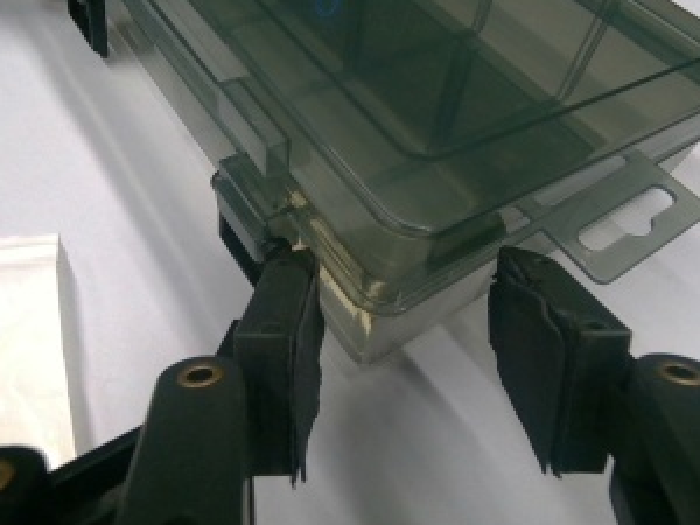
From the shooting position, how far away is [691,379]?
6.5cm

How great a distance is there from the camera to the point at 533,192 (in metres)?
0.10

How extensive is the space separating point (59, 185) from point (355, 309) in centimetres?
11.0

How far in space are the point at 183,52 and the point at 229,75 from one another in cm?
2.0

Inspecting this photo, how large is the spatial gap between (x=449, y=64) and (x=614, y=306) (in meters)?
0.11

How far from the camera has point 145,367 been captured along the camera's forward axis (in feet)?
0.39

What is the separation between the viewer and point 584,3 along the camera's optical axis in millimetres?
164

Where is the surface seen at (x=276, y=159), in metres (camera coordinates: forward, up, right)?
(0.096, 0.019, -0.014)

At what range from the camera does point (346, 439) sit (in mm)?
114

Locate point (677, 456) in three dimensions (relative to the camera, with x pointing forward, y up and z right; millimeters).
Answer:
(54, -21, 36)

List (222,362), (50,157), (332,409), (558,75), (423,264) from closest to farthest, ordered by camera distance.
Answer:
(222,362) < (423,264) < (332,409) < (50,157) < (558,75)

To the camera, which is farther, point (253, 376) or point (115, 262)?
point (115, 262)

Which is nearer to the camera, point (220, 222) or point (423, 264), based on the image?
point (423, 264)

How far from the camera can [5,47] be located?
0.18m

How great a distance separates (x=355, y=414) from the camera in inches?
4.64

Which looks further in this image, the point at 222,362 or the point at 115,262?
the point at 115,262

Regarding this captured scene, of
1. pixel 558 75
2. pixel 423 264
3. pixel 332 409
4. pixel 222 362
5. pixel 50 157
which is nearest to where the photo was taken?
pixel 222 362

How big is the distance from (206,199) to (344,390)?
7.0 centimetres

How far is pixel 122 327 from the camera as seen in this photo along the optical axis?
12.5 centimetres

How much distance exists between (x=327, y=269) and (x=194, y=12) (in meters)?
0.06

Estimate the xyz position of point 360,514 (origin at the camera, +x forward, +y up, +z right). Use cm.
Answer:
(10.6, -5.3, 0.2)

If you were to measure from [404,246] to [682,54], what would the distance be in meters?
0.12

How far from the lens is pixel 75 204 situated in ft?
0.48
